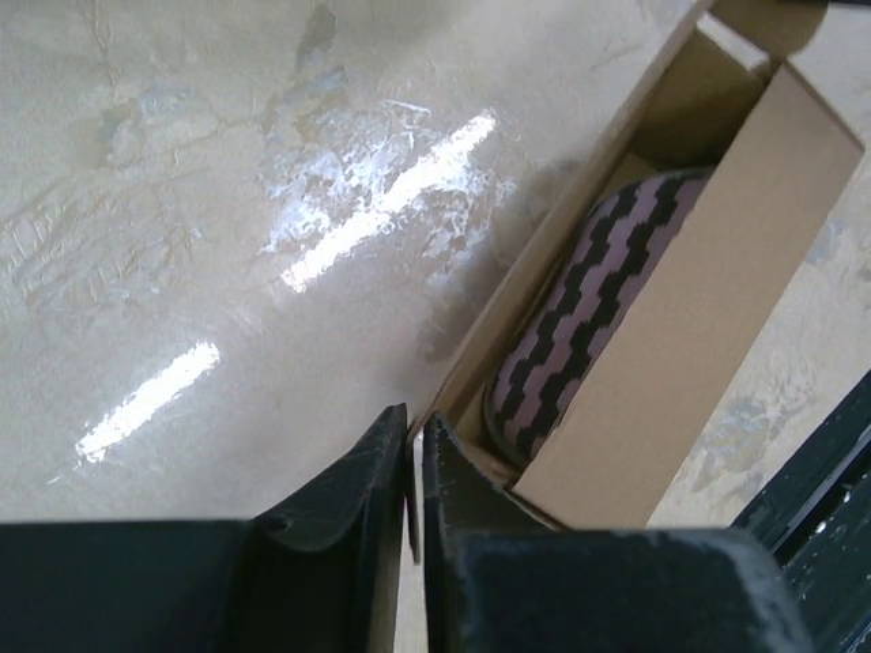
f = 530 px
Looking down the gripper's axis, how far ahead of the tips is the box located at (784, 155)? Report lengths in millimeters. Reply in plain English.
86 mm ahead.
